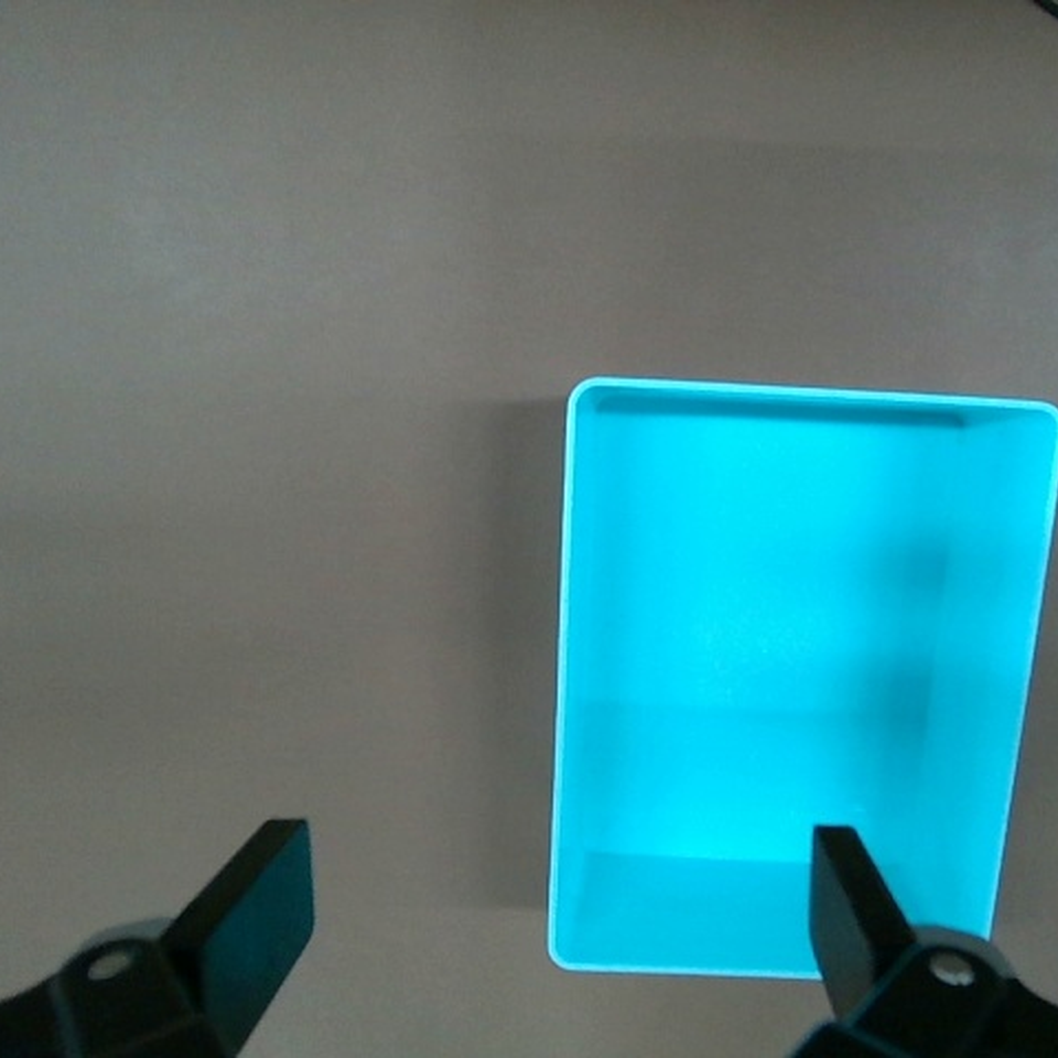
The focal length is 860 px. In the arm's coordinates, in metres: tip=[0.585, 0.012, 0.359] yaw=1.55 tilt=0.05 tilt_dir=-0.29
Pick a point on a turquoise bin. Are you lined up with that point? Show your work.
Turquoise bin: pixel (794, 660)
Going straight down, the gripper lands at: (608, 537)
Error right in the picture ≈ 0.113 m
Error up in the picture ≈ -0.077 m
Picture right, in the arm's axes = (cos(yaw), sin(yaw)) = (cos(1.55), sin(1.55)) = (0.021, 1.000)
Picture up, in the arm's axes = (-sin(yaw), cos(yaw)) = (-1.000, 0.021)
Move = error right × picture right + error up × picture up = 0.113 × (0.021, 1.000) + (-0.077) × (-1.000, 0.021) = (0.079, 0.111) m
New position = tip + move = (0.585, 0.012) + (0.079, 0.111) = (0.664, 0.123) m
Length of the move = √(0.079² + 0.111²) = 0.136 m
Lined up (within 0.02 m)? 0.136 ≥ 0.02, so no
